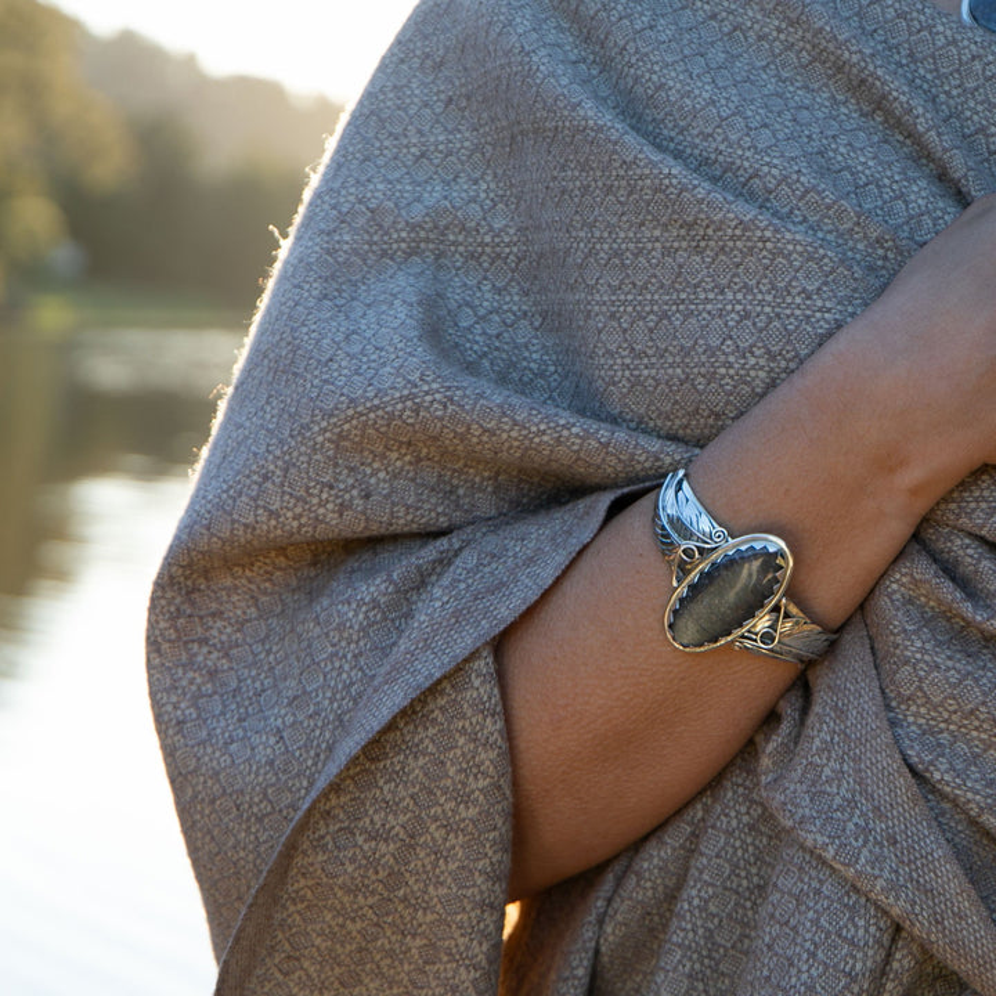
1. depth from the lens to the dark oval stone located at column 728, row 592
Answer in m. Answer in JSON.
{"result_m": 0.584}
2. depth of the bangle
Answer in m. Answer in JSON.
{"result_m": 0.583}
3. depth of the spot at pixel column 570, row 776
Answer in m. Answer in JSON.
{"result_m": 0.614}
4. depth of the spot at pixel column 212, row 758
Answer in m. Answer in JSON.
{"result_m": 0.636}
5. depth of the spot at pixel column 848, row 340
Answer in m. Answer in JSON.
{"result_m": 0.581}
